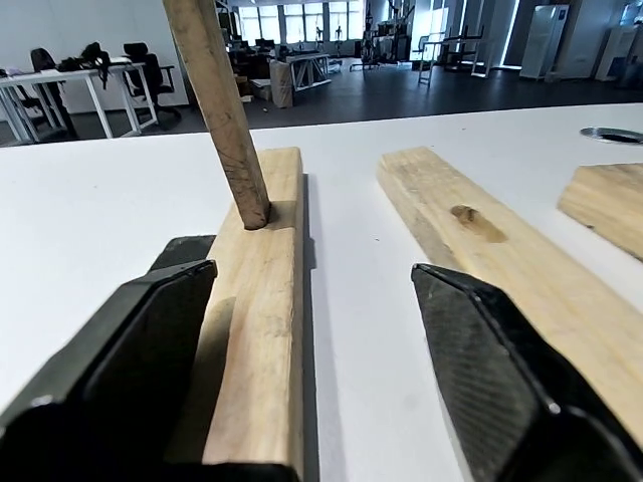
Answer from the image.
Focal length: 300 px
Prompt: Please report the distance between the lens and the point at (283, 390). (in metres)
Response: 0.075 m, roughly.

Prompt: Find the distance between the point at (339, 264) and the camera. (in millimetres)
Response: 147 mm.

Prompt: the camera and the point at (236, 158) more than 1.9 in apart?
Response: yes

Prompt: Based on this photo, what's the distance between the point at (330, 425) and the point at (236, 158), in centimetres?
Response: I'd say 9.8 cm.

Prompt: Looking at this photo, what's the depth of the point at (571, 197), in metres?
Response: 0.172 m, roughly.

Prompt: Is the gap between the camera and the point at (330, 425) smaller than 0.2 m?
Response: yes

